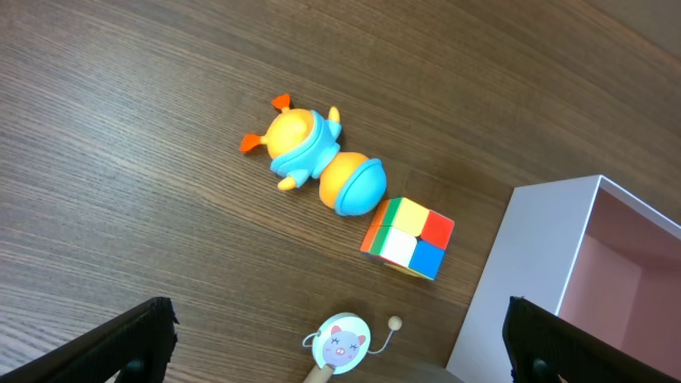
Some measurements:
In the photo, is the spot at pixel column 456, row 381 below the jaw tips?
yes
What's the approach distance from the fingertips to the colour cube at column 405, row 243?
~5.9 inches
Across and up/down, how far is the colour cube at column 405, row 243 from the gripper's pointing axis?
right by 2.0 inches / down by 3.1 inches
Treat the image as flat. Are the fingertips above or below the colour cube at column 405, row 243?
below
